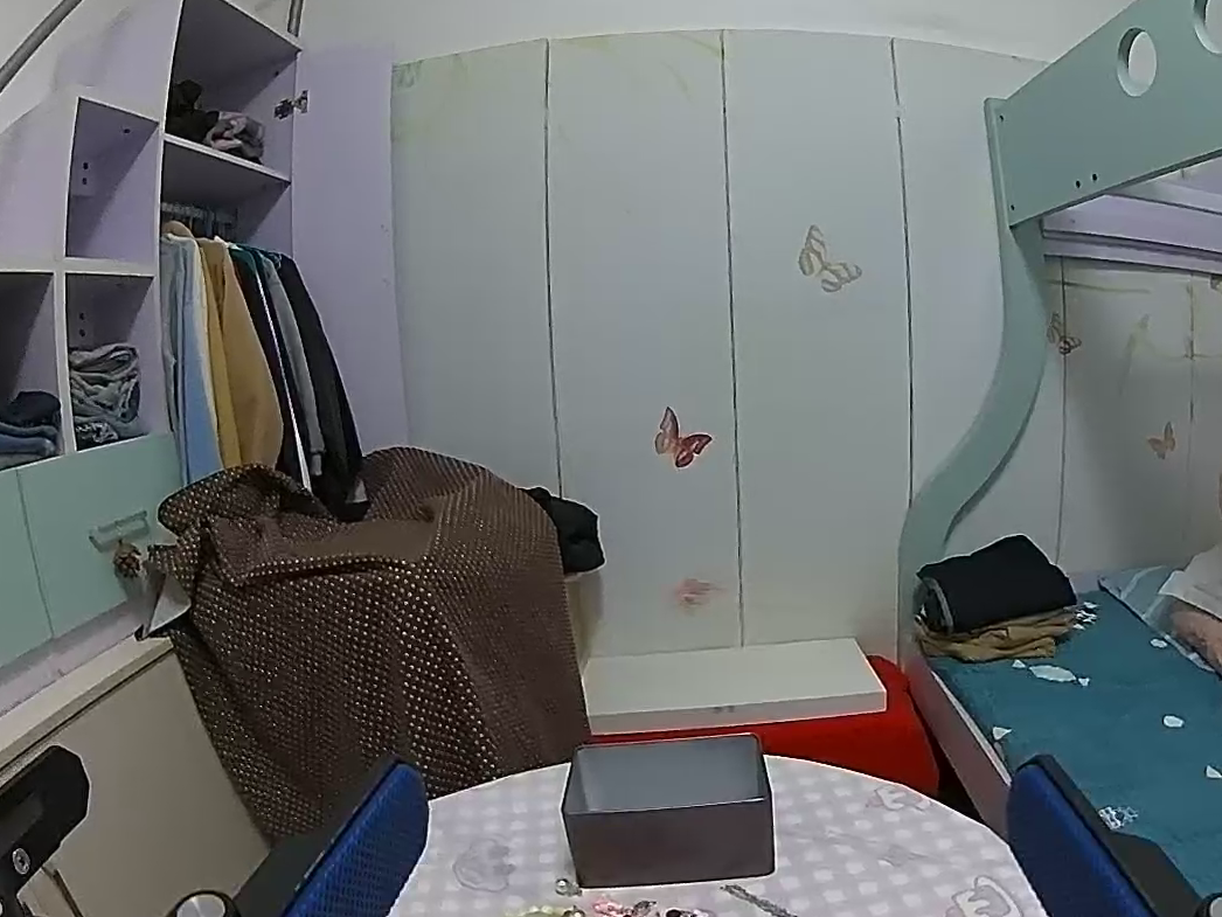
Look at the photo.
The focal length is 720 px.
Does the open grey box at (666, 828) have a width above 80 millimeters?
Yes
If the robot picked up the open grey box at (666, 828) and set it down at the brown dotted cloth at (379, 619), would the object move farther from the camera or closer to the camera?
Farther
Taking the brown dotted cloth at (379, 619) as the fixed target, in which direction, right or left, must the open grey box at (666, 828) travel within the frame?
Left
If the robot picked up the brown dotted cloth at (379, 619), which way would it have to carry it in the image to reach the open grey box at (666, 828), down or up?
Down
